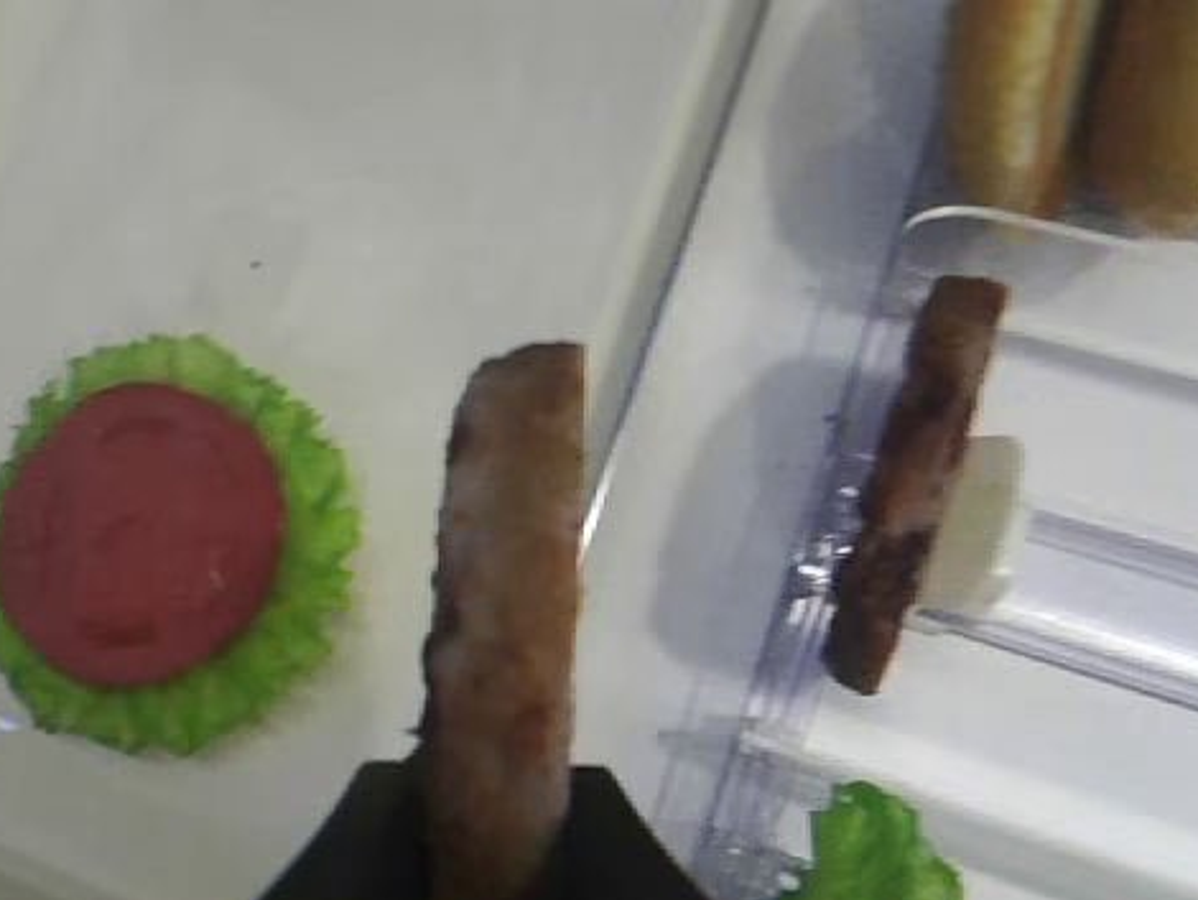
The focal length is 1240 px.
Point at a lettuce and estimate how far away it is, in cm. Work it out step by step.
Position in the image: (179, 715)
Edge pixels: (65, 732), (263, 376)
Apparent span = √((263 - 65)² + (732 - 376)²) = 407 px
Real span ≈ 10.9 cm
Distance = focal length × real span / apparent span = 1240 × 10.9 / 407 = 33.2 cm
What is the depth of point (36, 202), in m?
0.388
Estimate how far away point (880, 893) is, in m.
0.236
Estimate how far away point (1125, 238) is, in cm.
31.5
